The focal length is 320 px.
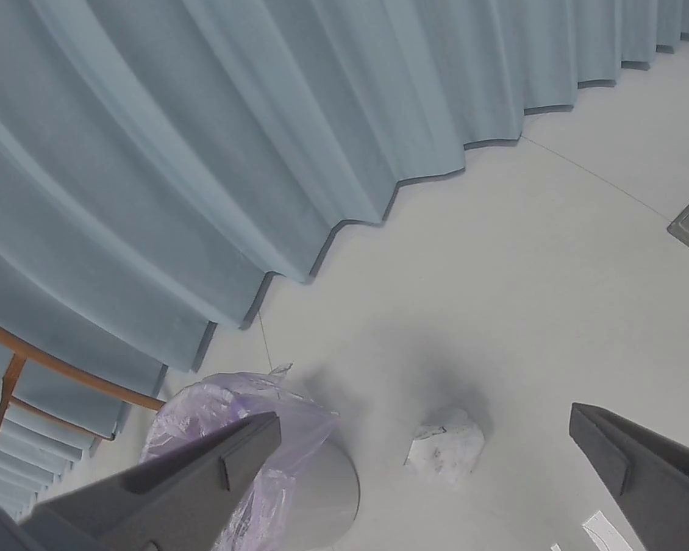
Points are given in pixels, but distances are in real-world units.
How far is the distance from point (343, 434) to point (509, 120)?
2.417 feet

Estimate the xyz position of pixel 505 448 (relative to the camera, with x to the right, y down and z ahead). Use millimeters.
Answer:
(207, 242, 357)

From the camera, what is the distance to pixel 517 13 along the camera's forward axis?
19.02 inches

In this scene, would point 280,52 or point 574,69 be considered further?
point 574,69

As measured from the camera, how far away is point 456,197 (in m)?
0.655

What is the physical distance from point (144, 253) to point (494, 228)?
0.658m

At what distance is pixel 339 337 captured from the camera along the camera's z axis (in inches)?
24.13

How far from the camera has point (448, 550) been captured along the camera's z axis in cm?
32.1

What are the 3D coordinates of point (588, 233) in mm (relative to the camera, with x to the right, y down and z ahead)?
(430, -75, 445)

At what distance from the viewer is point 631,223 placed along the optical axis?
0.404 m

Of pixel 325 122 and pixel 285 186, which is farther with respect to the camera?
pixel 285 186

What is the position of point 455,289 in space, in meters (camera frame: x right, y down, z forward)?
(0.196, 0.027, 0.537)

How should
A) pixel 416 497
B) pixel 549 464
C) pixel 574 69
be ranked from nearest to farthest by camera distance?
pixel 549 464 → pixel 416 497 → pixel 574 69

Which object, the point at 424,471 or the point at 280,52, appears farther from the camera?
the point at 280,52

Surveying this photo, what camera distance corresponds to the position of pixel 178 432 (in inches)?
13.79

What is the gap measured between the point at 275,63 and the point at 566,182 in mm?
593

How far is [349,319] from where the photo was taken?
623 millimetres

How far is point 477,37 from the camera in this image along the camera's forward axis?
47.9 cm

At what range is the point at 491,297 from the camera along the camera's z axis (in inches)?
19.30

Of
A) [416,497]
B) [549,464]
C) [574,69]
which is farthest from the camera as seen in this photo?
[574,69]

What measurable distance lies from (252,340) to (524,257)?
610mm

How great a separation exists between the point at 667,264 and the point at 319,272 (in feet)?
2.312

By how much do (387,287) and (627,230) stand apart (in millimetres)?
472
